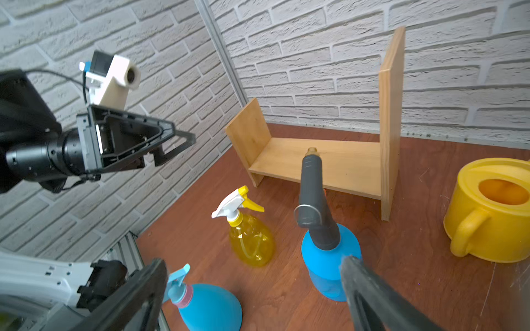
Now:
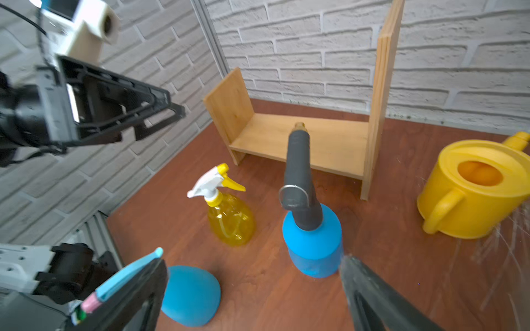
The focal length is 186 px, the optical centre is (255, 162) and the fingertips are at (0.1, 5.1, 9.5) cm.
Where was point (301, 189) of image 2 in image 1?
[314, 208]
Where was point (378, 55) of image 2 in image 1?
[380, 86]
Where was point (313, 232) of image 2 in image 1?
[331, 252]
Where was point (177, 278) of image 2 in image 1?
[199, 295]
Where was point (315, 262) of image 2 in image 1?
[334, 283]
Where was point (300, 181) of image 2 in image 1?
[314, 201]
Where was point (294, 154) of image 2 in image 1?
[307, 176]
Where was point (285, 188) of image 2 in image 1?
[299, 207]
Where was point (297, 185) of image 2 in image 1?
[311, 205]
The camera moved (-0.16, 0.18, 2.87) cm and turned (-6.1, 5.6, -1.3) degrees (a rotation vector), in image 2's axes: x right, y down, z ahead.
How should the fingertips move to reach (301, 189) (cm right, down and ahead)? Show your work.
In image 1: (314, 208)
Lens distortion: small
With the camera's turn undone = (314, 208) rotated by (6.1, -5.6, 1.3) degrees = (293, 188)
Parallax in x = 293 − 301 = -8 px, too small to triangulate
Estimated depth ≈ 18.7 cm
Right of the camera ≈ 4.6 cm
Down from the camera ≈ 2.5 cm
From the fingertips = (right, down, depth) − fingertips = (4.6, 2.5, 18.7) − (0.1, 5.1, 9.5) = (4.5, -2.6, 9.2) cm
Is that point where the fingertips would close? no
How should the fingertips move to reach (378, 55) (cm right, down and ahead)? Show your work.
In image 1: (380, 86)
Lens distortion: small
With the camera's turn undone = (380, 86) rotated by (6.1, -5.6, 1.3) degrees = (362, 70)
Parallax in x = 362 − 378 = -16 px
Pixels from centre = 362 − 255 = 107 px
Depth = (focal length × move right − pixels from centre × move ahead) ÷ parallax = (186 × (-0.16) − 107 × 2.87) ÷ (-16) = (-29.76 − 307.09) ÷ (-16) = -336.85 ÷ (-16) = 21.1 cm
Right of the camera ≈ 14.0 cm
Down from the camera ≈ -11.4 cm
From the fingertips = (right, down, depth) − fingertips = (14.0, -11.4, 21.1) − (0.1, 5.1, 9.5) = (13.9, -16.5, 11.6) cm
Is that point where the fingertips would close? no
